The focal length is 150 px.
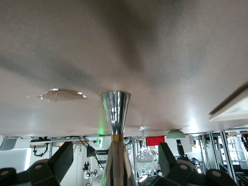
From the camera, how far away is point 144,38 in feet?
0.289

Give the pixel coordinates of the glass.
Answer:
[144, 155]

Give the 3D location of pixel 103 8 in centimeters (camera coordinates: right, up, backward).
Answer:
(-1.0, 3.8, -6.6)

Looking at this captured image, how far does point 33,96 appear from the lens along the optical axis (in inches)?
7.02

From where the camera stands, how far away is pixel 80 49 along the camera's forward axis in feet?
0.310

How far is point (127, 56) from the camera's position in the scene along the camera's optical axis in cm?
10.5

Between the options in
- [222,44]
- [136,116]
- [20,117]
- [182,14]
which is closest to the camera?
[182,14]

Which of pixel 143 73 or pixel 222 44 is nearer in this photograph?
pixel 222 44

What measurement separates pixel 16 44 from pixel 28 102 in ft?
0.458

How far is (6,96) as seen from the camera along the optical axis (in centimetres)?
17.2

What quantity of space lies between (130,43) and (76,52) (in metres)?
0.036

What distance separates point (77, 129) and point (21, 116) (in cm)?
30.5

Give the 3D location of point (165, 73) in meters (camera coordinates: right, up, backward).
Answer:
(0.036, 0.019, -0.134)

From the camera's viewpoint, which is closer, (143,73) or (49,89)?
(143,73)

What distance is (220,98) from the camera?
0.771 ft

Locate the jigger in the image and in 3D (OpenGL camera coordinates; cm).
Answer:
(115, 128), at (-1.1, -4.0, -17.8)

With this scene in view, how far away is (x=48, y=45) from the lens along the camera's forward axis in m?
0.089

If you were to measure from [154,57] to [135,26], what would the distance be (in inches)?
1.39

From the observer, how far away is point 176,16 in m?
0.072
